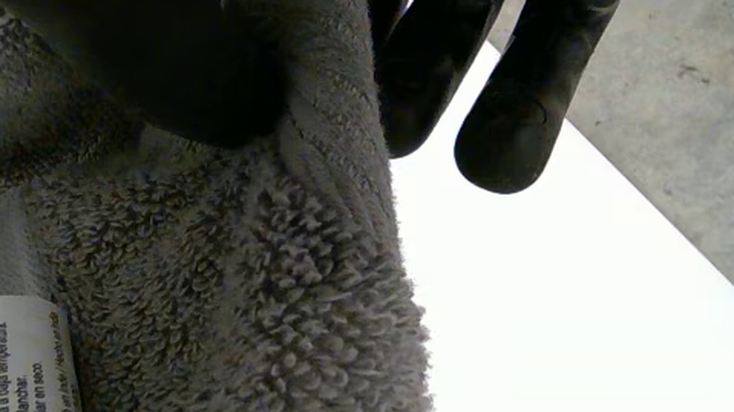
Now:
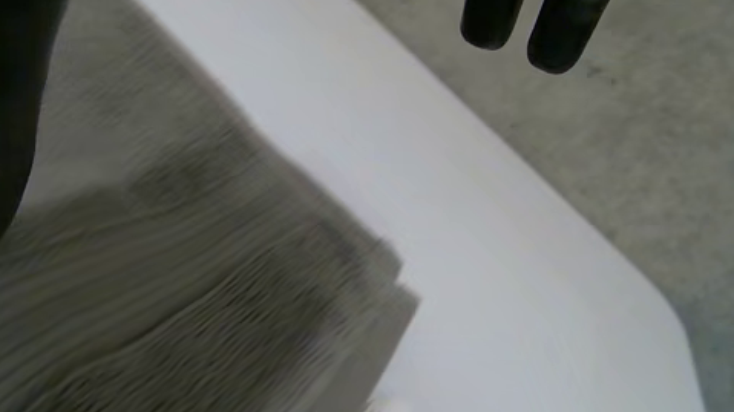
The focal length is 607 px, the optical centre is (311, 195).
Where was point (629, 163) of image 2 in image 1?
[720, 165]
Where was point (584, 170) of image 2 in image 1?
[670, 171]
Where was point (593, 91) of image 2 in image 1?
[685, 90]
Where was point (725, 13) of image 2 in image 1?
out of view
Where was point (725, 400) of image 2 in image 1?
out of view
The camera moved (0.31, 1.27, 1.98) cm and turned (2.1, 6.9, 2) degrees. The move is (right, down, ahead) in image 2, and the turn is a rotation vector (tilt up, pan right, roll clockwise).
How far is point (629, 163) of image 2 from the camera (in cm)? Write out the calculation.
In image 1: (720, 165)
Lens distortion: small
Without the rotation = (720, 165) rotated by (-2.1, -6.9, -2) degrees = (620, 177)
Parallax in y = 177 - 163 = 14 px
Pixels from centre = 177 - 195 = -18 px
Depth = (focal length * move down - pixels from centre * move ahead) / parallax = (607 * 1.27 - (-18) * 1.98) / 14 = (770.89 - (-35.64)) / 14 = 806.53 / 14 = 57.6 cm
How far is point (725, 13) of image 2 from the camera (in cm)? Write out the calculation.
In image 1: out of view, so can't triangulate
Depth ≈ 50.8 cm
